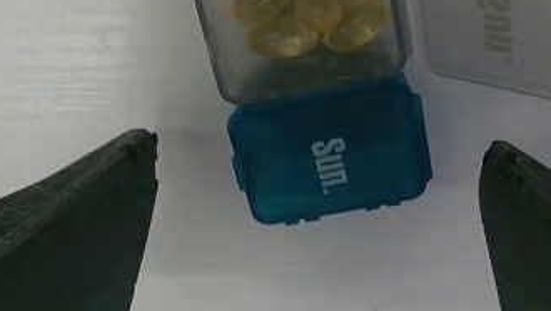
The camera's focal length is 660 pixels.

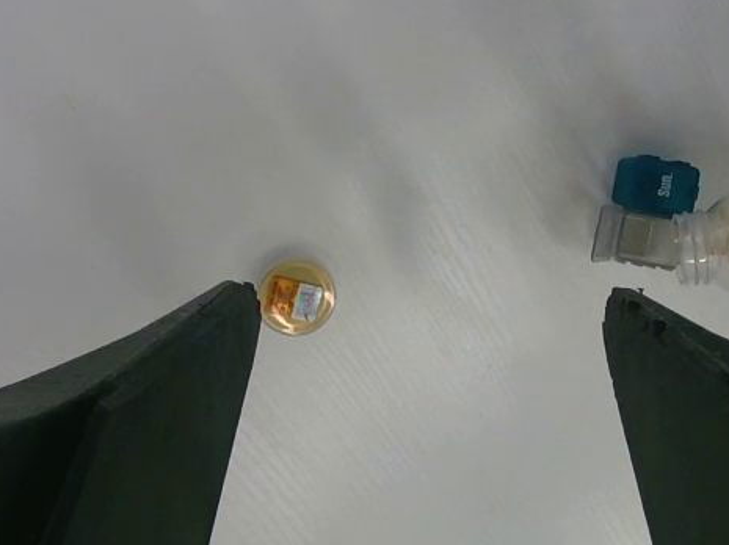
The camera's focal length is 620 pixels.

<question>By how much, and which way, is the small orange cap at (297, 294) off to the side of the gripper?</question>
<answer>left 69 mm</answer>
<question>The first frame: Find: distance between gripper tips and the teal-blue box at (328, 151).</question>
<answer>11 mm</answer>
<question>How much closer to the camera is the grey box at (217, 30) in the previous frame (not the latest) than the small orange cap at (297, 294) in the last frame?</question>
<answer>171 mm</answer>
